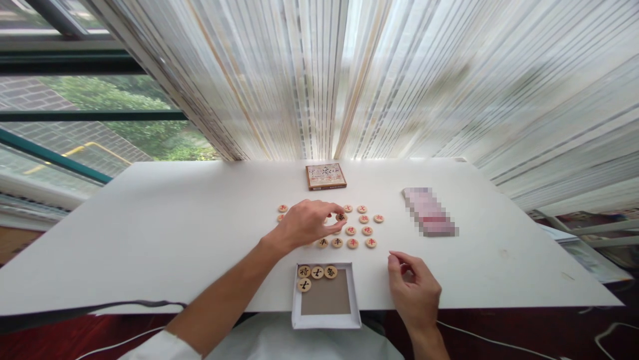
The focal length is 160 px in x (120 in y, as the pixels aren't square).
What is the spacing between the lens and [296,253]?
35.0cm

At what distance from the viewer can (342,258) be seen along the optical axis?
13.38 inches

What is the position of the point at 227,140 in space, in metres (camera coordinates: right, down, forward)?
(-0.281, -0.153, 0.469)

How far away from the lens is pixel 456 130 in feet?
1.500

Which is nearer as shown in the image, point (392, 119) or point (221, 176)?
point (392, 119)

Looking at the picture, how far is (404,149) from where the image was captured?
1.833ft

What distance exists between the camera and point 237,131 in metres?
0.479

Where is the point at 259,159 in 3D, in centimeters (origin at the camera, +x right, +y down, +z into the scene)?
(-22.7, -9.7, 58.1)

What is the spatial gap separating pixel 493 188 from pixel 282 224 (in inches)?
25.67

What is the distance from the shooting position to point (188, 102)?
14.00 inches

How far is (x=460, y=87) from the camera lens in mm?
344

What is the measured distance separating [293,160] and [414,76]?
1.460 feet

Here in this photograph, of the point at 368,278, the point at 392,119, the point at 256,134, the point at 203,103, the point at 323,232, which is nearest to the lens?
the point at 323,232

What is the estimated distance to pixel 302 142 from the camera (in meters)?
0.514

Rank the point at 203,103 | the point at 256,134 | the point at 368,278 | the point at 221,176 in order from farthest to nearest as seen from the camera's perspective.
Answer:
the point at 221,176
the point at 256,134
the point at 203,103
the point at 368,278

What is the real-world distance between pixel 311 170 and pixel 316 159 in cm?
10.6

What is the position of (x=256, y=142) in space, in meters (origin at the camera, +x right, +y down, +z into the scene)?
(-0.209, -0.156, 0.511)

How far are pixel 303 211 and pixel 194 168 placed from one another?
50.7 cm

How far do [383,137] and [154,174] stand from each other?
78.2cm

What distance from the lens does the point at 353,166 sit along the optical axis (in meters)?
0.604

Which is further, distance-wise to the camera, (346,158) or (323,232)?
(346,158)

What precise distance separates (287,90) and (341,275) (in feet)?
1.756
